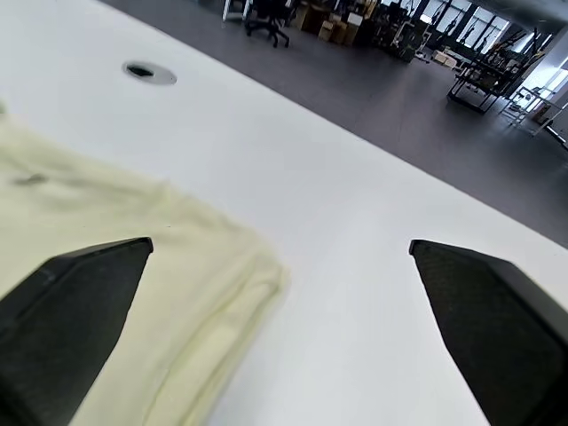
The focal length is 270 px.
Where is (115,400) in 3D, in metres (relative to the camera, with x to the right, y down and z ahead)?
(-0.065, 0.067, 0.104)

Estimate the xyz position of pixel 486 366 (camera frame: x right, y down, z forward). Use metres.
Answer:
(0.047, 0.032, 0.062)

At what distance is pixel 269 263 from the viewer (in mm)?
185

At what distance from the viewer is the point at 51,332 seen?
0.178ft

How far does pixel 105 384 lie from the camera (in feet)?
0.348

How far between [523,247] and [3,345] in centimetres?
45.7

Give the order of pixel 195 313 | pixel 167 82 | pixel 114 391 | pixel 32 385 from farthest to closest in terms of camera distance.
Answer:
pixel 167 82 → pixel 195 313 → pixel 114 391 → pixel 32 385

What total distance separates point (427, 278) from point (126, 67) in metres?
0.371

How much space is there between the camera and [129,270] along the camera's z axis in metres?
0.087

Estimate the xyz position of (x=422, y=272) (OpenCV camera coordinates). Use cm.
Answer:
(5.0, 1.6, 9.7)

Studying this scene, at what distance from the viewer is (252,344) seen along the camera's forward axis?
147mm

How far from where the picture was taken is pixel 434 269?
8.9 cm

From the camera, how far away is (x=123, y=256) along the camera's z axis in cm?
8.4

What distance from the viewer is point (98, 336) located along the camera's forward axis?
7.3 centimetres

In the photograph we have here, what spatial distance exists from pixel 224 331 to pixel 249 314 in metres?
0.017

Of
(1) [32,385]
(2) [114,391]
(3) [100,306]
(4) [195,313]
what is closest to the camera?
(1) [32,385]

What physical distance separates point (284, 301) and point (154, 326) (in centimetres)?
7.5

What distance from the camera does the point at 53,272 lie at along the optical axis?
61 millimetres

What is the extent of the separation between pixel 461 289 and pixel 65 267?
100 mm

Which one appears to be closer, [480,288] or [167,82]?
[480,288]

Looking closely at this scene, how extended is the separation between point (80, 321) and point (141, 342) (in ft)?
0.224

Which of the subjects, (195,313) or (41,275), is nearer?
(41,275)

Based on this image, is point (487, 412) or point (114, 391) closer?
point (487, 412)
